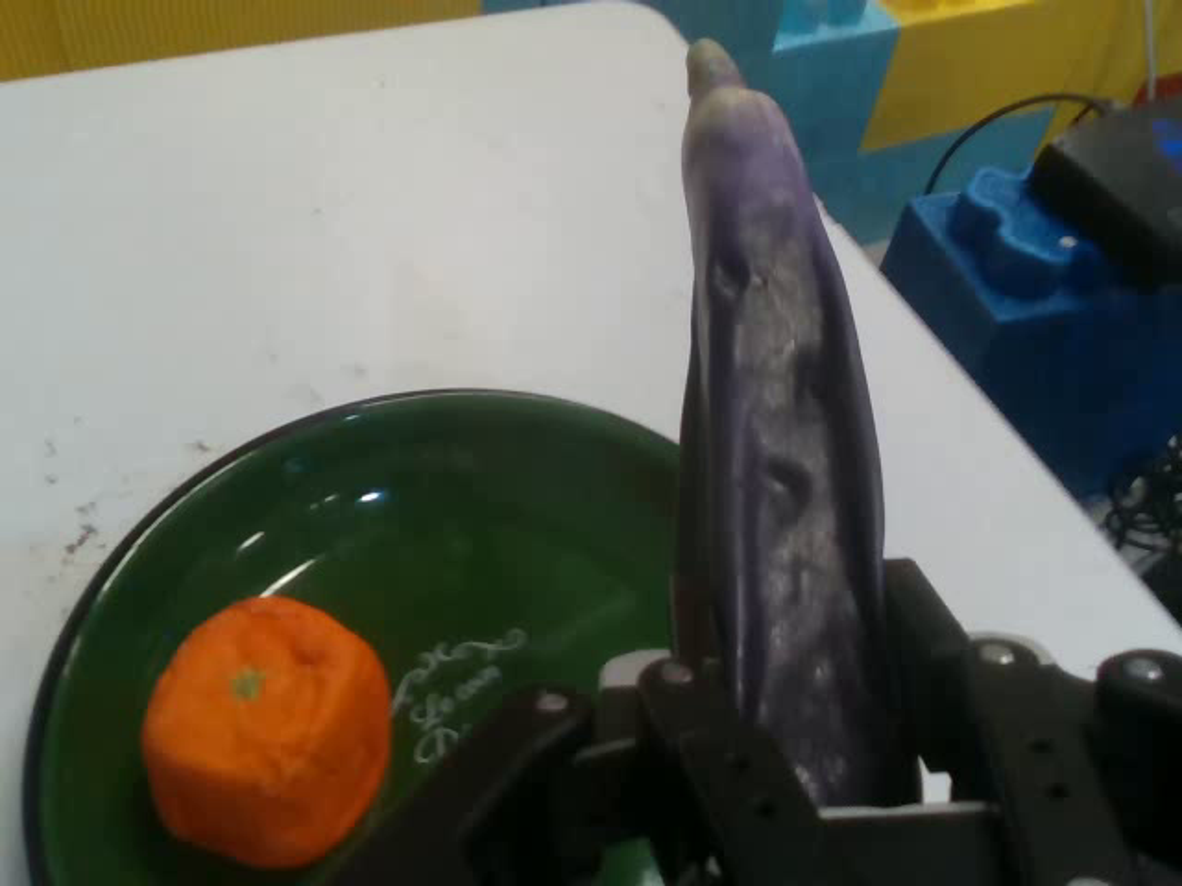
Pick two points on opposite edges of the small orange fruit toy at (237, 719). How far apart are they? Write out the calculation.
True size: about 7.0 cm
Edge pixels: (156, 688), (383, 775)
Size in pixels = sqrt((383 - 156)^2 + (775 - 688)^2) = 243 px
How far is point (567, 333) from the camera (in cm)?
45.0
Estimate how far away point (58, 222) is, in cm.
45.7
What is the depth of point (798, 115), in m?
1.130
